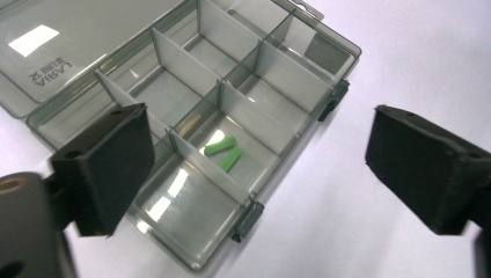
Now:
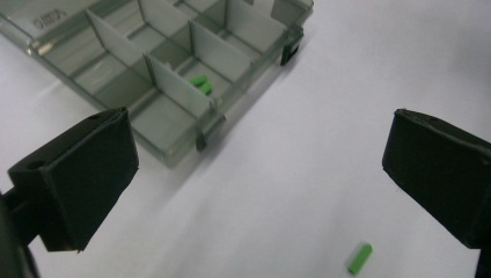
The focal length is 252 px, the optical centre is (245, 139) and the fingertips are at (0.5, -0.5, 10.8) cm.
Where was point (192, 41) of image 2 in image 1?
[220, 95]
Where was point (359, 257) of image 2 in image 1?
out of view
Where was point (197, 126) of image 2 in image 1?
[234, 227]
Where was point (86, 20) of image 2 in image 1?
[94, 78]
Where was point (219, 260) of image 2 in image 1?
out of view
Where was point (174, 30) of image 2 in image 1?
[204, 89]
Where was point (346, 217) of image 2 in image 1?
out of view
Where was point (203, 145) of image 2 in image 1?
[238, 239]
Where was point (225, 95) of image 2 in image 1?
[265, 184]
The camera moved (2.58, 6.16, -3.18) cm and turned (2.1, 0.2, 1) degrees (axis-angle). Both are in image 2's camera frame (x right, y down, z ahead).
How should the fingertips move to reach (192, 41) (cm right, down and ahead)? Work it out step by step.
Match in image 1: (220, 95)
Lens distortion: small
Corrected for the turn = (220, 95) rotated by (-2.1, -0.2, -1) degrees = (219, 105)
Disparity in y = 105 - 41 = 64 px
Pixels from centre = 105 - 139 = -34 px
Depth = (focal length · move down - pixels from centre · move ahead) / disparity = (252 · 6.16 - (-34) · (-3.18)) / 64 = (1552.32 - 108.12) / 64 = 1444.2 / 64 = 22.6 cm
Right of the camera = (x - centre x) · depth / focal length = (192 - 245) · 22.6 / 252 = -4.8 cm
Down from the camera = (y - centre y) · depth / focal length = (41 - 139) · 22.6 / 252 = -8.8 cm
From the fingertips = (right, down, depth) - fingertips = (-4.8, -8.8, 22.6) - (0.5, -0.5, 10.8) = (-5.3, -8.3, 11.8) cm
Between the fingers? no
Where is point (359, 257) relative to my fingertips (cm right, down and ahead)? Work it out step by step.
Match in image 1: out of view, so can't triangulate
Depth by eye ≈ 18.1 cm
Right of the camera ≈ 8.3 cm
Down from the camera ≈ 8.6 cm
From the fingertips = (right, down, depth) - fingertips = (8.3, 8.6, 18.1) - (0.5, -0.5, 10.8) = (7.8, 9.1, 7.3) cm
Between the fingers? no
